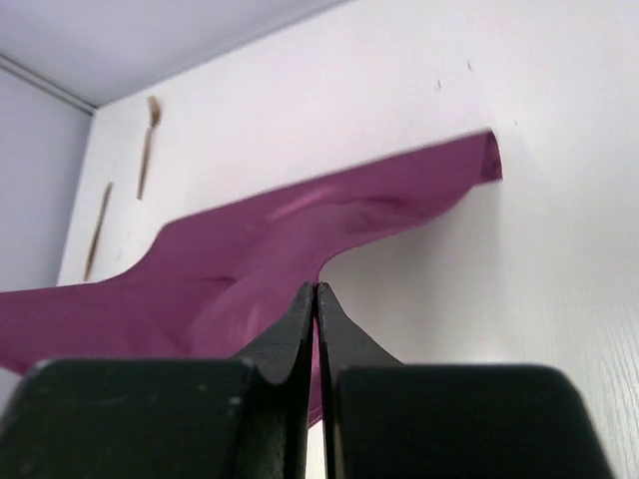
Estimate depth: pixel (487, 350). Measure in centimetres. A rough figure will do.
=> 39
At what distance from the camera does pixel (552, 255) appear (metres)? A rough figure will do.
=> 0.39
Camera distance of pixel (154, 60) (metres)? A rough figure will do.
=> 0.79
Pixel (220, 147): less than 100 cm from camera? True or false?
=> true
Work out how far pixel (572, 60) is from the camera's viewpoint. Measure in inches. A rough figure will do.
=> 17
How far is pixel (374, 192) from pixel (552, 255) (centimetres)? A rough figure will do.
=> 19
